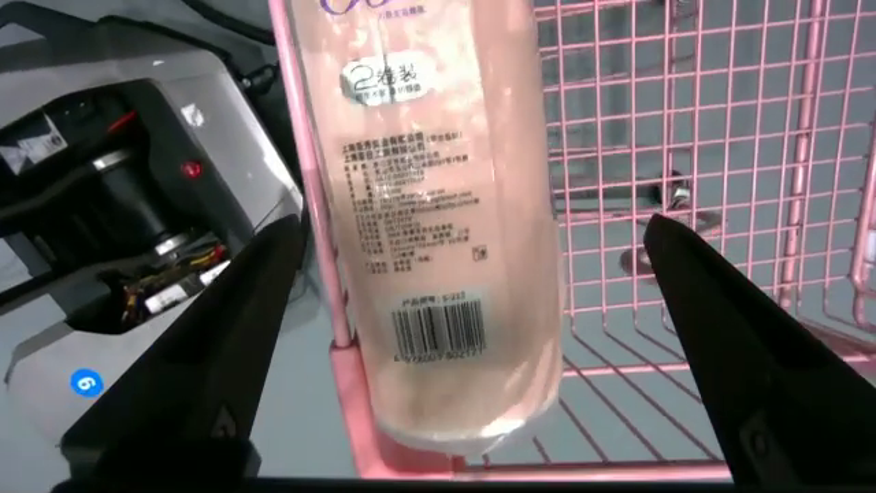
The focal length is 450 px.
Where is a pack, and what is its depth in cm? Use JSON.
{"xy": [424, 274], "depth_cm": 14.5}
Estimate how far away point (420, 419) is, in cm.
16.1
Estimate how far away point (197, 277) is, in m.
0.759
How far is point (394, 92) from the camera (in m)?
0.131
